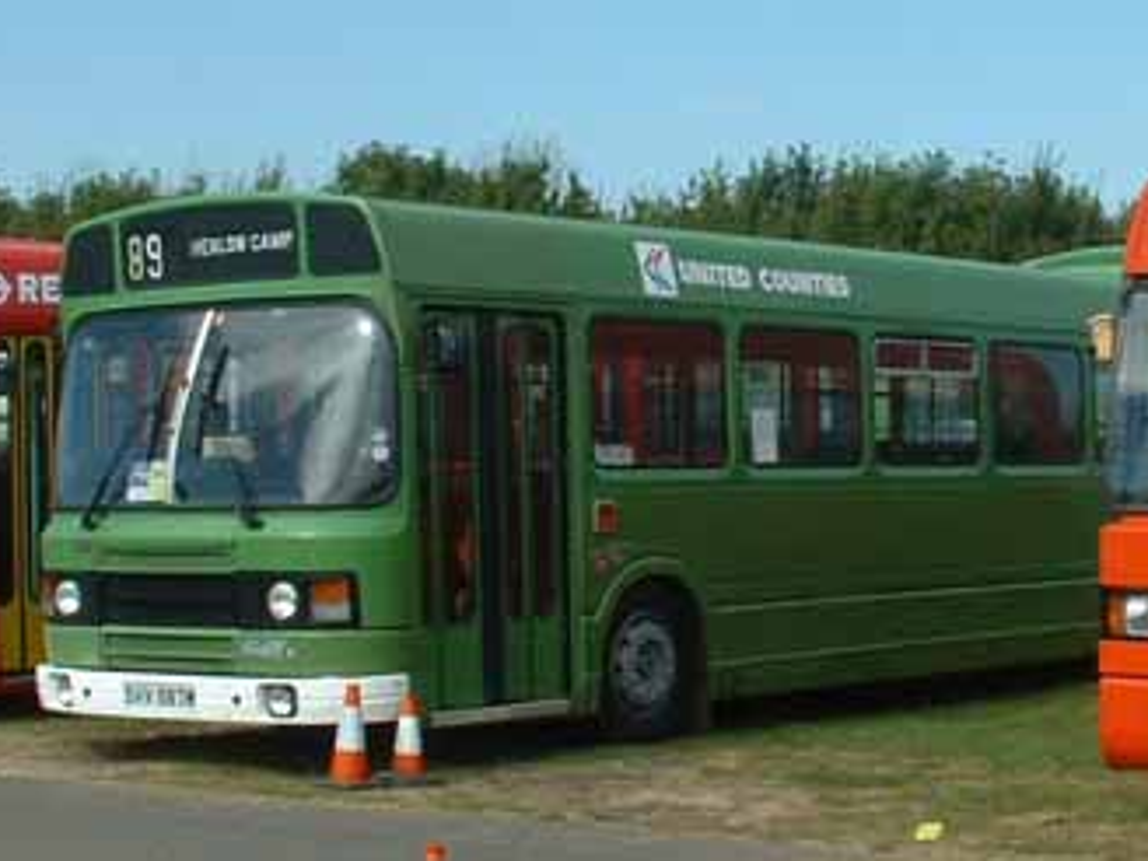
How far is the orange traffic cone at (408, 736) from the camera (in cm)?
1385.2
